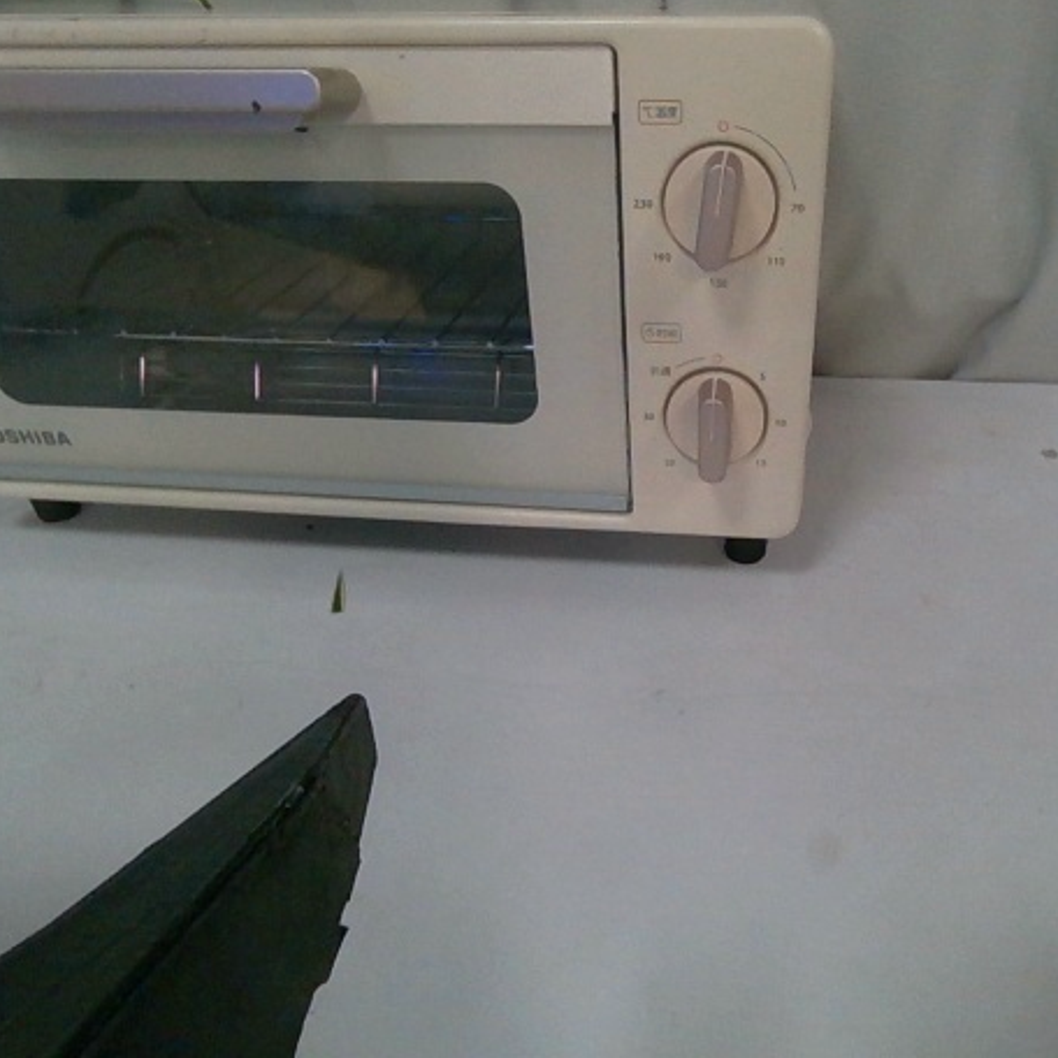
Before the grasp: does the side knob at [720, 200] fit within a 0.05 meters grip aperture? Write 1 for yes and 0 for no.

1

